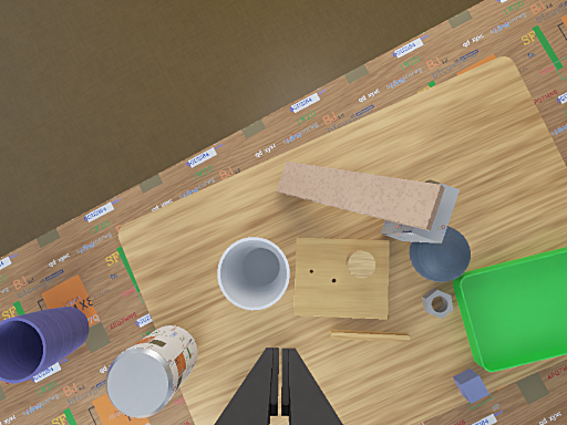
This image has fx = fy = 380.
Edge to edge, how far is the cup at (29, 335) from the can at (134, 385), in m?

About 0.075 meters.

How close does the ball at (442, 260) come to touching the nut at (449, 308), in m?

About 0.016 meters.

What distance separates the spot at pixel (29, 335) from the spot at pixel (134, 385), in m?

About 0.191 meters.

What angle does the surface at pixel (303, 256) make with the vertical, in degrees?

About 90 degrees.

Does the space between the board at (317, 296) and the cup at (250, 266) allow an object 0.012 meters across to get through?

Yes.

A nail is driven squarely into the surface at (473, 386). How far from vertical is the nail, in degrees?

About 1 degree.

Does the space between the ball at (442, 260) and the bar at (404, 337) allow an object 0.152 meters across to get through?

No.

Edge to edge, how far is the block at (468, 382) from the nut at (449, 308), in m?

About 0.078 meters.

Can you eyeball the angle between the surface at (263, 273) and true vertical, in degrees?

About 90 degrees.

